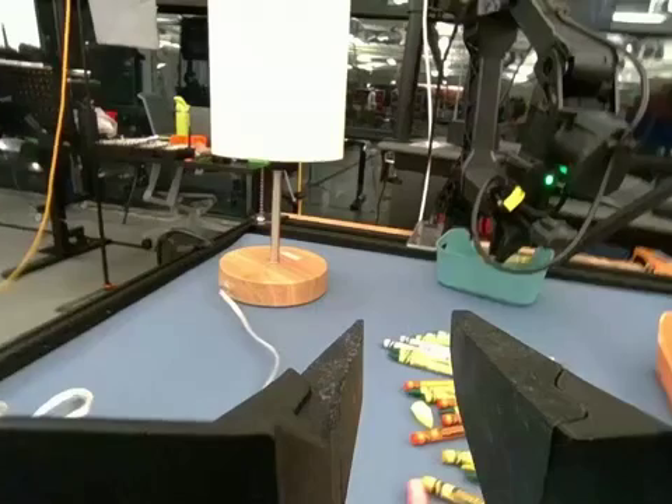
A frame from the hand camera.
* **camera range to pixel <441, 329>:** 51.8 centimeters.
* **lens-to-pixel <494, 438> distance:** 7.7 centimeters.
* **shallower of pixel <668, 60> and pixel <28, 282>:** Pixel <28, 282>.
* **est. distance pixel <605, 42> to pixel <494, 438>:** 54.0 centimeters.
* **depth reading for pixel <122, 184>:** 324.1 centimeters.
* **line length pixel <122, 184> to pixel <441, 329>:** 321.6 centimeters.
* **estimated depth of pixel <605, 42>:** 47.2 centimeters.
